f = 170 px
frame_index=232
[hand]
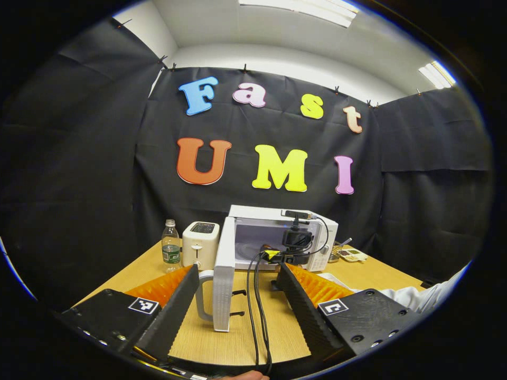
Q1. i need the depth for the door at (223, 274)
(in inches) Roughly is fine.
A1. 8 inches

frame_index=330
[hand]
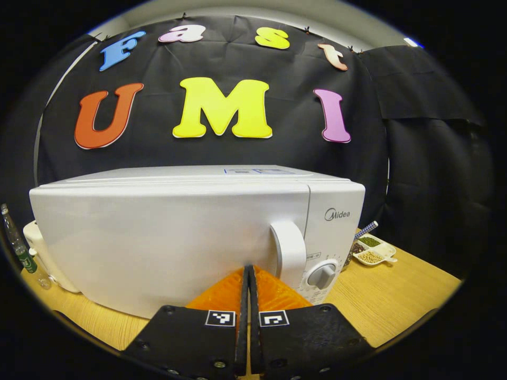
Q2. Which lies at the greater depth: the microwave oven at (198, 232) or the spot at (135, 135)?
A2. The spot at (135, 135)

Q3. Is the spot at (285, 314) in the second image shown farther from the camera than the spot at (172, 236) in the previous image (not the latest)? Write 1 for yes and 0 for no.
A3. 0

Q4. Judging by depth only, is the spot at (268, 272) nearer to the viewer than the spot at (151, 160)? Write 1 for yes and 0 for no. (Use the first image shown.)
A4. 1

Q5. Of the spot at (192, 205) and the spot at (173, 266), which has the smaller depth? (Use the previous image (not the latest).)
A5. The spot at (173, 266)

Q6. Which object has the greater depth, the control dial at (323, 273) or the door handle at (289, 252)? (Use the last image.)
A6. The control dial

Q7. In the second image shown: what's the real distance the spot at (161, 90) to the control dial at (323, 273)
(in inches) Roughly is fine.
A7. 28 inches

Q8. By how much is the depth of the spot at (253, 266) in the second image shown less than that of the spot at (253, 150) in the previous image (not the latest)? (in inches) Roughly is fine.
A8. 33 inches

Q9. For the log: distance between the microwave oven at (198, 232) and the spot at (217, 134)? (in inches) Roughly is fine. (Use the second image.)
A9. 19 inches

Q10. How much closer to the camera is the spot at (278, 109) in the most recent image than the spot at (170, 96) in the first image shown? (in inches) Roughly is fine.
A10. 10 inches

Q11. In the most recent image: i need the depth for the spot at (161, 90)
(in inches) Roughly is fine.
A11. 17 inches

